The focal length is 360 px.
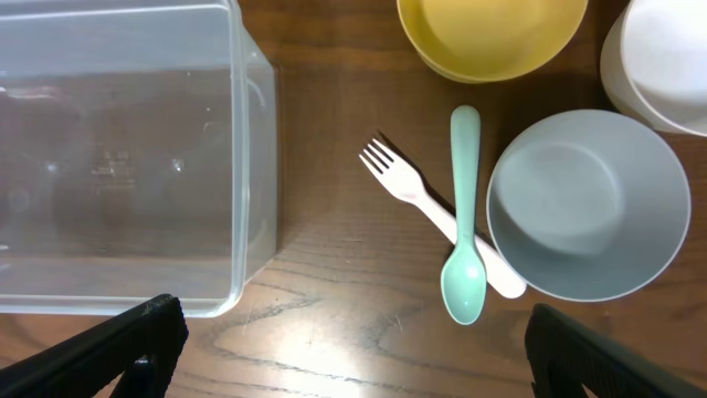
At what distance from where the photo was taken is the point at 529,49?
258mm

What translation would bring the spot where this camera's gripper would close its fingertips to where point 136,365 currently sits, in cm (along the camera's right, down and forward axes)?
(-4.9, 0.4, -1.3)

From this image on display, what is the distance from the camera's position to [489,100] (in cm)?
27.2

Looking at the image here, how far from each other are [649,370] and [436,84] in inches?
9.68

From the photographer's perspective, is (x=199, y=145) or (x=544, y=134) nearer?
(x=544, y=134)

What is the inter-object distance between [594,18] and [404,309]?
26.1cm

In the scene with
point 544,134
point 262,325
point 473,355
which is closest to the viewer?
point 544,134

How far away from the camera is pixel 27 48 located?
25.7 cm

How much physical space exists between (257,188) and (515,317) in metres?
0.227

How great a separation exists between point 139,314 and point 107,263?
0.941ft

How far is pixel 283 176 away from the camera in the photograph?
29.3 centimetres

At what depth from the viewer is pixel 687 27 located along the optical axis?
9.96 inches

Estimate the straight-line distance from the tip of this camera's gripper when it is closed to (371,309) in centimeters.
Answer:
20.0

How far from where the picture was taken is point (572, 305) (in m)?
0.268

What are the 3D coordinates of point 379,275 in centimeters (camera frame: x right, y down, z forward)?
(2.3, 6.2, 28.5)

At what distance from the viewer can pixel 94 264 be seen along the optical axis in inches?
12.29

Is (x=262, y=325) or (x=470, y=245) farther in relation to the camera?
(x=262, y=325)

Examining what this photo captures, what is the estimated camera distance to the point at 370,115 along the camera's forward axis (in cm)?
28.3

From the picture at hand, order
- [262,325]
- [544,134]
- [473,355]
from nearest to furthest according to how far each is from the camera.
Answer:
[544,134] → [473,355] → [262,325]

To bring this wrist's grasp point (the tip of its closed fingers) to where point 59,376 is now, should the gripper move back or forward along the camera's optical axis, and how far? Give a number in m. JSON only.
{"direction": "back", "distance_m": 0.037}

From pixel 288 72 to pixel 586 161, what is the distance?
0.781 ft

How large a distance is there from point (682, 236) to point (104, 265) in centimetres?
42.8

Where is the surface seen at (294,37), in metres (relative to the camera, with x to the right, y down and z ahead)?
(-0.045, -0.130, 0.289)

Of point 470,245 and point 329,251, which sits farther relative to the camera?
point 329,251

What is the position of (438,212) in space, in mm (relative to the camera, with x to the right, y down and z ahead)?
(67, 12, 274)

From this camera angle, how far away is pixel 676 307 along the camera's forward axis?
259 millimetres

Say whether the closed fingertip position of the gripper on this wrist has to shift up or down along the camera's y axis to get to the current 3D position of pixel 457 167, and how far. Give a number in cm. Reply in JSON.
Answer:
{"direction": "up", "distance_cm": 5.8}
